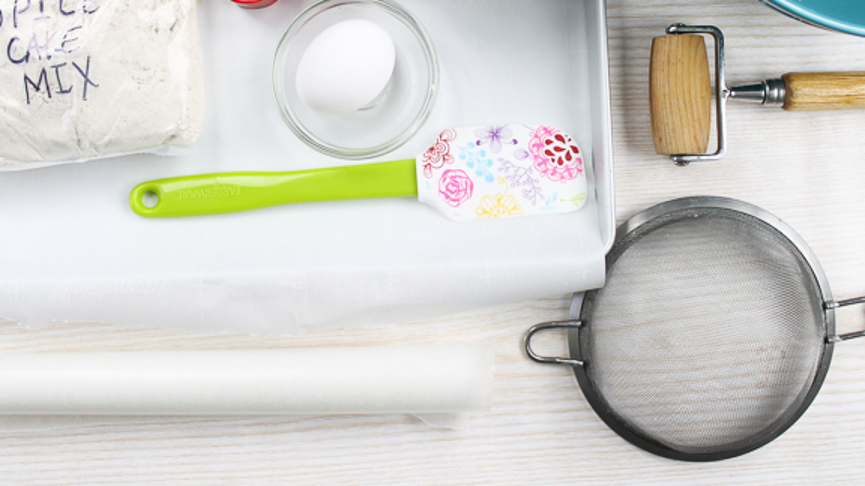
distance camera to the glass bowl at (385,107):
429 mm
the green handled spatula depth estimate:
408 mm
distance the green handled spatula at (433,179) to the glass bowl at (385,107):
54 mm
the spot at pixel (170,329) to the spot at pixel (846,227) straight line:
402 mm
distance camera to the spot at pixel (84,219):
429 mm
